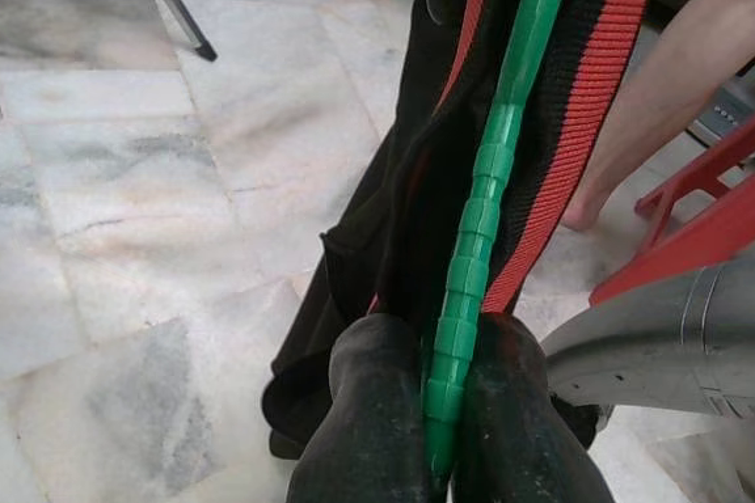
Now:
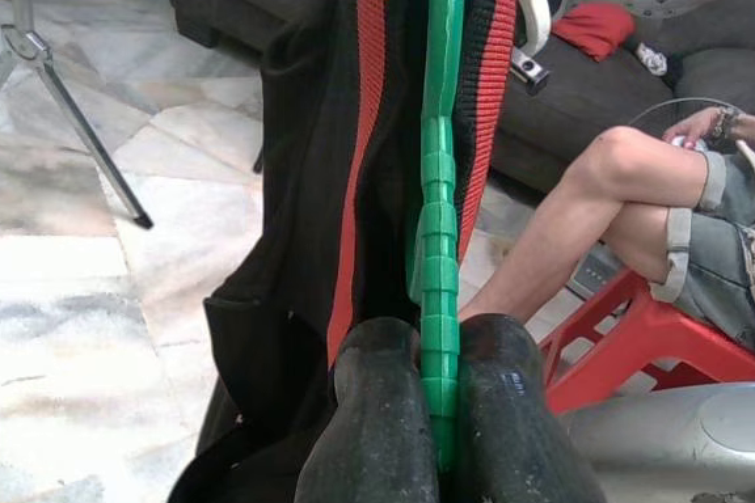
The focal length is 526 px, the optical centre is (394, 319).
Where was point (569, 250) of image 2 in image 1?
[714, 71]
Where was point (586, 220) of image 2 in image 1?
[746, 27]
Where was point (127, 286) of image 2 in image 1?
[195, 126]
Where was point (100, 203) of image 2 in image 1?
[160, 31]
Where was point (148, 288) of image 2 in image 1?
[217, 129]
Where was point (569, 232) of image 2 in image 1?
[718, 45]
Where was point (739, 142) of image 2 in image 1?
out of view
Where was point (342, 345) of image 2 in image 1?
on the gripper
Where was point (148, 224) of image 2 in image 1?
[212, 55]
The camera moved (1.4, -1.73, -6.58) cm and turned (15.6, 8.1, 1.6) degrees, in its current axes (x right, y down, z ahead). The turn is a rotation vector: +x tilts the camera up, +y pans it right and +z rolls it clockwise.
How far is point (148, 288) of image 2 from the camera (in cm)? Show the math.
In image 1: (217, 129)
Lens distortion: small
With the camera's turn undone = (217, 129) rotated by (-15.6, -8.1, -1.6) degrees = (139, 280)
Disparity in x = 139 - 148 = -9 px, too small to triangulate
Estimated depth ≈ 102.6 cm
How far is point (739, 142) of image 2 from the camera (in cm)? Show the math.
In image 1: out of view, so can't triangulate
Estimated depth ≈ 76.1 cm
